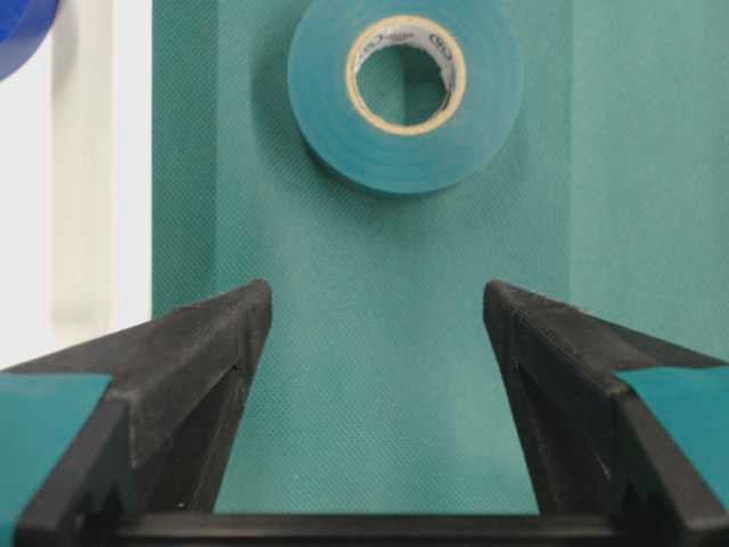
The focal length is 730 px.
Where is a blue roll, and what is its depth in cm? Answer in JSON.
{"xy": [406, 160], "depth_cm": 22.0}
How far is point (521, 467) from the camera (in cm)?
23.4
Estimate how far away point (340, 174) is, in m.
0.222
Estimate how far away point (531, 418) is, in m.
0.135
